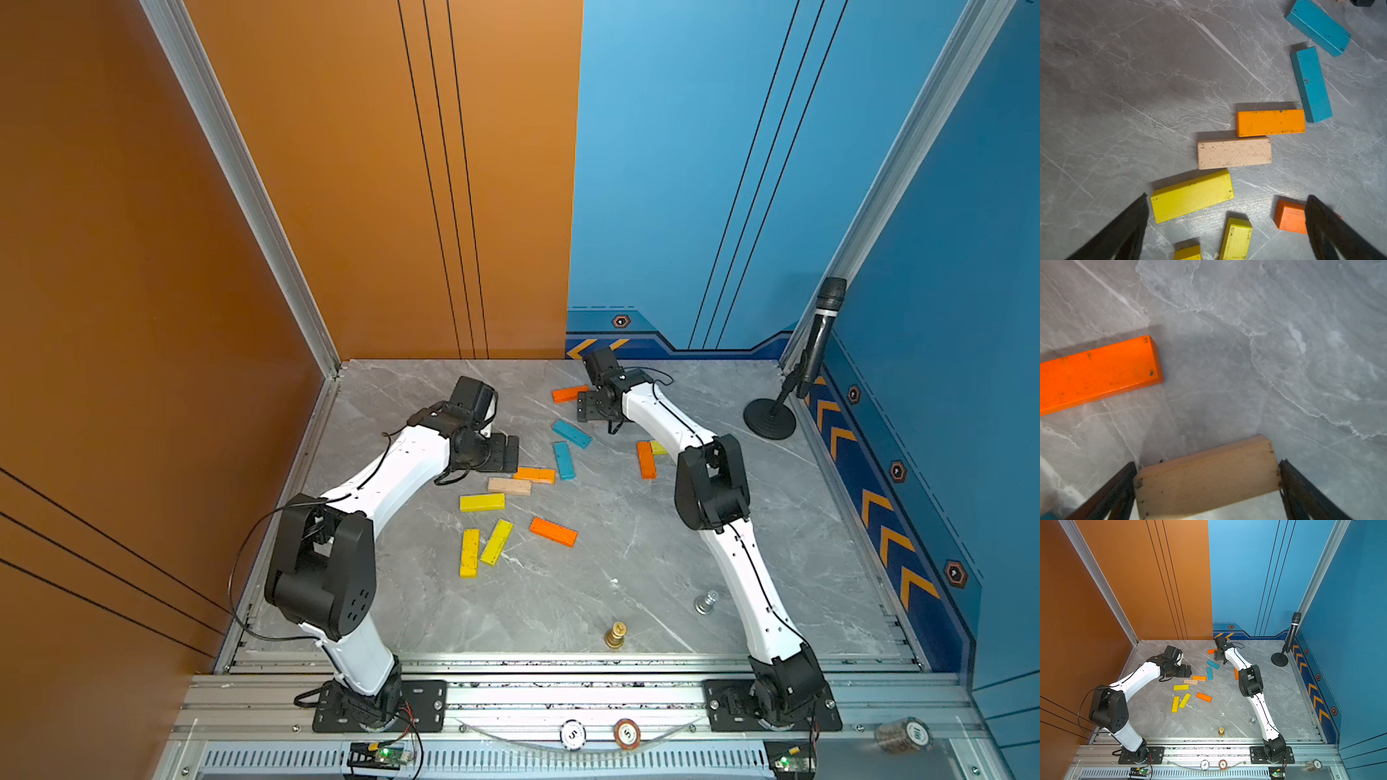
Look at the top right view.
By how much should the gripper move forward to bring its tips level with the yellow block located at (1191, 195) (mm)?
59 mm in the pointing direction.

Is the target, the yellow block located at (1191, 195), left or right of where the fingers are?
Left, no doubt.

